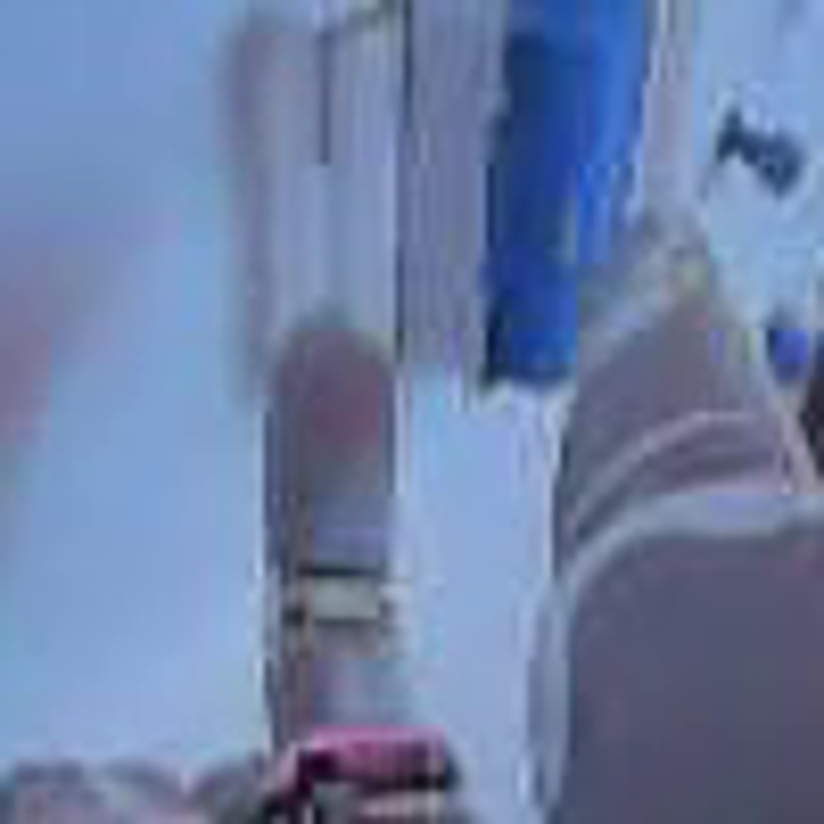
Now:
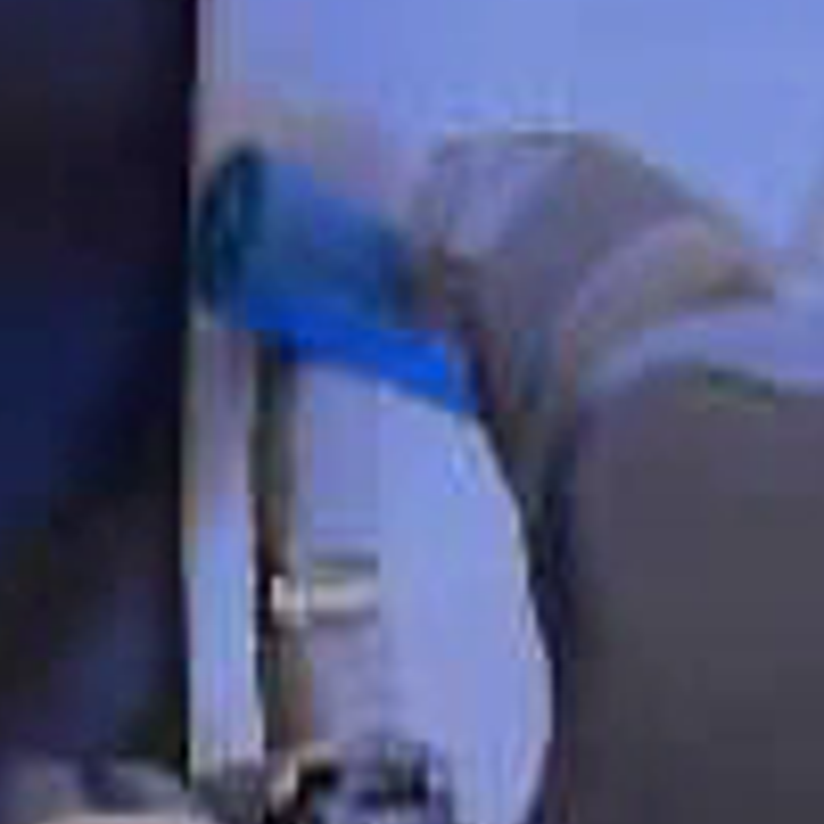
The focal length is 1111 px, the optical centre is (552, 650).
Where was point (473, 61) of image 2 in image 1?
out of view
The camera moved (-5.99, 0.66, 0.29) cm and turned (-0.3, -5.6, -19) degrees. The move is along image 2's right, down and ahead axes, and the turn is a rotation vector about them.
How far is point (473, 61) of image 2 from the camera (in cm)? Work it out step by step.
In image 1: out of view, so can't triangulate
Estimated depth ≈ 12.0 cm
